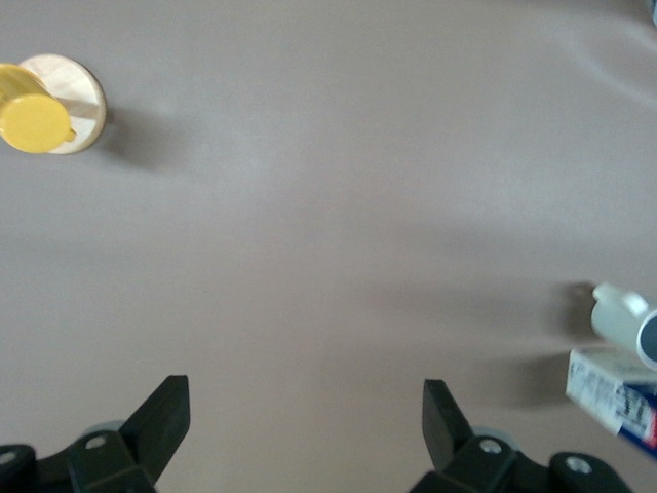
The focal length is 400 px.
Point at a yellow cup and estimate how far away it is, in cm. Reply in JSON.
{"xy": [31, 122], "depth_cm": 41.3}
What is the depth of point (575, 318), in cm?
60.3
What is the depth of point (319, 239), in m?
0.583
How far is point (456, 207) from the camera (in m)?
0.577
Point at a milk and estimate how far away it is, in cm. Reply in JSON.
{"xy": [614, 394], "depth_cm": 51.9}
